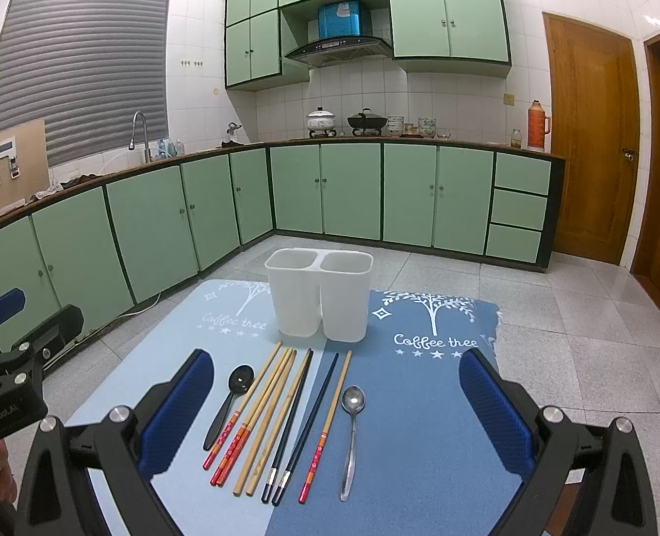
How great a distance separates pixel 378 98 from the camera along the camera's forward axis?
218.9 cm

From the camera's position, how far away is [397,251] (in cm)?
209.1

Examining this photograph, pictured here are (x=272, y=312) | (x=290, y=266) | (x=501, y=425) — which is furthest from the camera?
(x=272, y=312)

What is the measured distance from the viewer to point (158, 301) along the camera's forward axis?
5.174ft

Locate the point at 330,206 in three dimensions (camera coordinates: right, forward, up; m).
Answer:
(0.005, 2.219, 0.465)

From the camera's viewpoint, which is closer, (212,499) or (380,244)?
(212,499)

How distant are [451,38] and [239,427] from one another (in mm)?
2183

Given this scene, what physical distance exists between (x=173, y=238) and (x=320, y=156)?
1.178m

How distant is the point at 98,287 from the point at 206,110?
69.91 inches

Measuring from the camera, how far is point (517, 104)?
1.699 meters

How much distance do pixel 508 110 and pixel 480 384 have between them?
2.474 metres

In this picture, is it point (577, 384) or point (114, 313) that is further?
point (114, 313)

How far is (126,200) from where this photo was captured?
4.187ft

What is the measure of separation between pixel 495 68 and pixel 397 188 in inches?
45.88

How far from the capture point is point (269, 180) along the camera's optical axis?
2.352 m

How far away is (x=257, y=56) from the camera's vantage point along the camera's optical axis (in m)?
2.017

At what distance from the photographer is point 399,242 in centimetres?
208.2

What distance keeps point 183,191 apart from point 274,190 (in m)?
0.923

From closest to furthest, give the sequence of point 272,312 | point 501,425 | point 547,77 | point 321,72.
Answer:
point 501,425, point 272,312, point 547,77, point 321,72

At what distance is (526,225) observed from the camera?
1594 millimetres

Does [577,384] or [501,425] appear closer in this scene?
[501,425]

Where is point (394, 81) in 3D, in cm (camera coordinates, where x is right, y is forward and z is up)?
(52.1, 206.8, 154.5)

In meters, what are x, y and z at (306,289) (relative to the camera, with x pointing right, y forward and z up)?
(-0.034, 0.426, -0.031)
